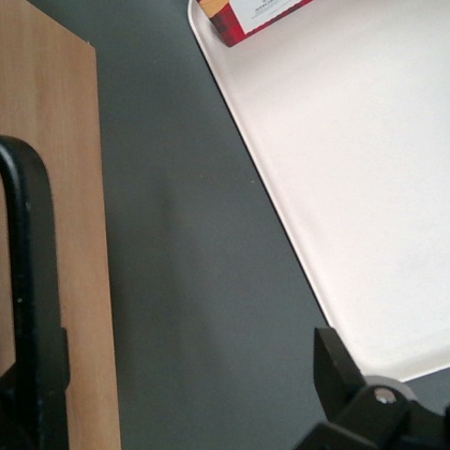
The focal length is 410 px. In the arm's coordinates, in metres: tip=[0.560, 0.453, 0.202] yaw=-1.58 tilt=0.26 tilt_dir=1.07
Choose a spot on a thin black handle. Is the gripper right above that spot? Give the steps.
Thin black handle: at (27, 258)
Where the gripper would land: (260, 250)
Error right in the image ≈ -0.028 m
Error up in the image ≈ 0.037 m
Image right, in the arm's axes = (cos(yaw), sin(yaw)) = (cos(-1.58), sin(-1.58)) = (-0.009, -1.000)
Image up, in the arm's axes = (-sin(yaw), cos(yaw)) = (1.000, -0.009)
Move = error right × image right + error up × image up = -0.028 × (-0.009, -1.000) + 0.037 × (1.000, -0.009) = (0.037, 0.028) m
New position = tip + move = (0.560, 0.453) + (0.037, 0.028) = (0.597, 0.481) m
Distance to move = √(0.037² + 0.028²) = 0.046 m
Lined up (within 0.02 m)? 0.046 ≥ 0.02, so no
